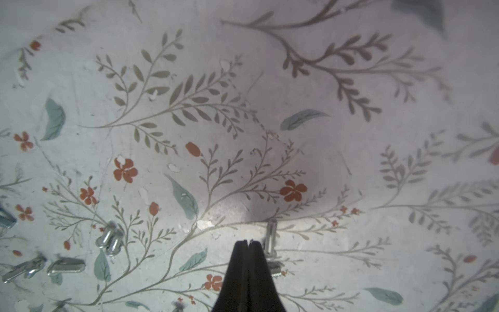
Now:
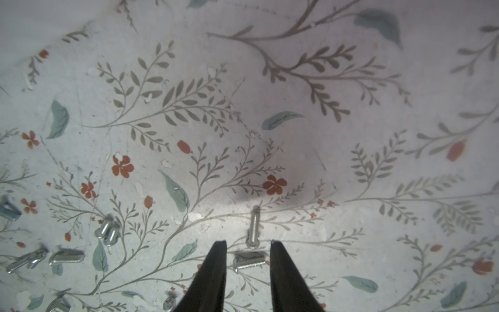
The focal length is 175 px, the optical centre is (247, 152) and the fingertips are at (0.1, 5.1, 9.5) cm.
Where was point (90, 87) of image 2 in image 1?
[88, 83]
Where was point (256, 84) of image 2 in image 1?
[276, 79]
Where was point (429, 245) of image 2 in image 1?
[462, 255]
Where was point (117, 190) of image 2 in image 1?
[120, 196]
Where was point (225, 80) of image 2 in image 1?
[241, 74]
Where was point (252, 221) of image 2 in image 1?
[268, 230]
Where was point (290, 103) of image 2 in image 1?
[313, 101]
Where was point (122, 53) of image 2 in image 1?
[123, 45]
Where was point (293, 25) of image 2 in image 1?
[320, 10]
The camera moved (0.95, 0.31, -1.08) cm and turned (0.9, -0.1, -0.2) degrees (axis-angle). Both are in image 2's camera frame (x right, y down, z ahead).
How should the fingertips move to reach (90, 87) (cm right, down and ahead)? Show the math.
In image 1: (88, 83)
Lens distortion: small
With the camera's turn undone = (88, 83) rotated by (-0.9, 0.1, 0.2) degrees = (90, 86)
Shift in y = 86 - 87 = -1 px, too small to triangulate
Depth ≈ 11.1 cm
Right of the camera ≈ -10.0 cm
Down from the camera ≈ -3.9 cm
From the fingertips = (right, down, depth) - fingertips = (-10.0, -3.9, 11.1) - (0.1, 5.1, 9.5) = (-10.1, -9.0, 1.6) cm
Would the fingertips close on that exact spot? no
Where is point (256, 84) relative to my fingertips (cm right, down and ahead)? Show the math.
In image 1: (276, 79)
Lens distortion: small
With the camera's turn undone = (276, 79) rotated by (-0.9, 0.1, 0.2) degrees = (276, 82)
Shift in x = 276 - 256 = 20 px
Pixels from centre = 276 - 247 = 29 px
Depth = (focal length × move right - pixels from centre × move ahead) / shift = (175 × 0.95 - 29 × (-1.08)) / 20 = (166.25 - (-31.32)) / 20 = 197.57 / 20 = 9.9 cm
Right of the camera ≈ 0.5 cm
Down from the camera ≈ -3.6 cm
From the fingertips = (right, down, depth) - fingertips = (0.5, -3.6, 9.9) - (0.1, 5.1, 9.5) = (0.4, -8.7, 0.4) cm
Would the fingertips close on that exact spot? no
